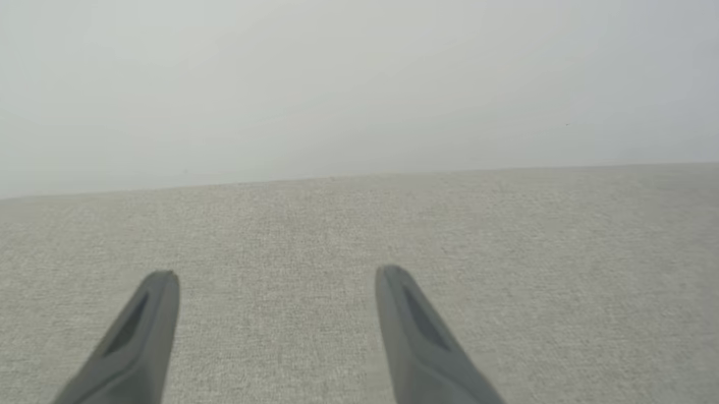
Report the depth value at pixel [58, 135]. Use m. ~0.58 meters.
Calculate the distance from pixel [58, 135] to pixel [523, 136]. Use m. ~0.57 meters.
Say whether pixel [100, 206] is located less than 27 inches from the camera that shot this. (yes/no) Yes.
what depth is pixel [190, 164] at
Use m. ~0.61 meters.
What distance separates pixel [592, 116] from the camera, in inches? ~26 inches.
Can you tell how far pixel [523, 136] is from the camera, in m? ~0.65 meters.
